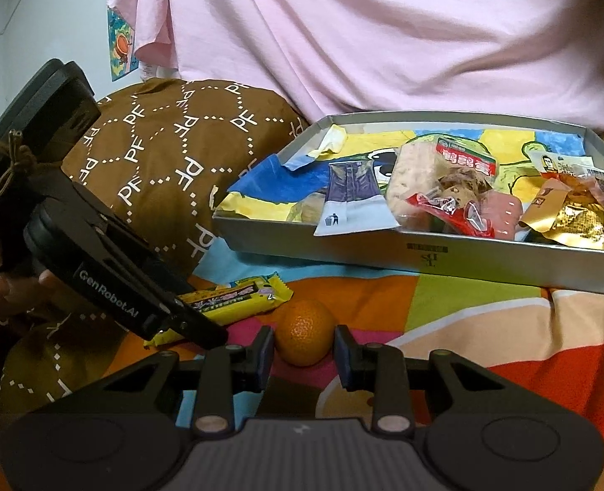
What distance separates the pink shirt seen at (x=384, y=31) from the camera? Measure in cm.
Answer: Its depth is about 34.5 centimetres.
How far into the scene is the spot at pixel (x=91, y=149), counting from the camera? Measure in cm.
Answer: Close to 33.1 centimetres.
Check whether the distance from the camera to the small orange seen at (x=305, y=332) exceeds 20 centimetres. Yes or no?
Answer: no
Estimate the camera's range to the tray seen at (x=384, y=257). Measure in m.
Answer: Roughly 0.188 metres.
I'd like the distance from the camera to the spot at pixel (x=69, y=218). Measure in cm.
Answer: The camera is 12.4 centimetres from the spot at pixel (x=69, y=218).
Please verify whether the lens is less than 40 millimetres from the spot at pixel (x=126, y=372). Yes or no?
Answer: no
